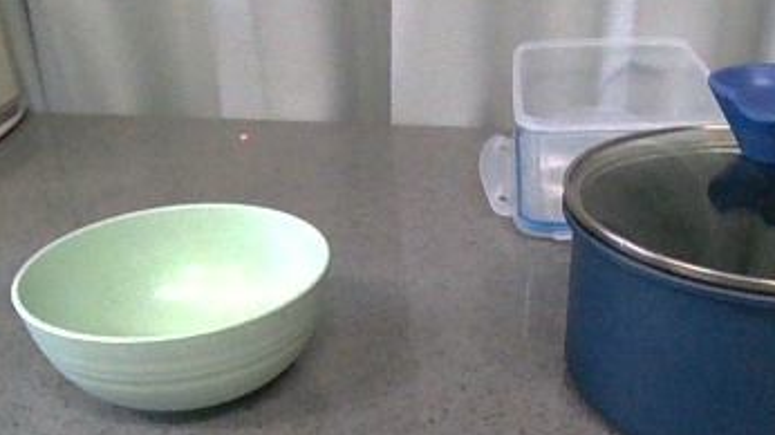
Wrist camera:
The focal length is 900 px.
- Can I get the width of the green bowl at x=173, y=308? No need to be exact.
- About 12 centimetres, judging by the image.
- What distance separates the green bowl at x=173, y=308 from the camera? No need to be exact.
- The green bowl at x=173, y=308 sits about 43 centimetres away.
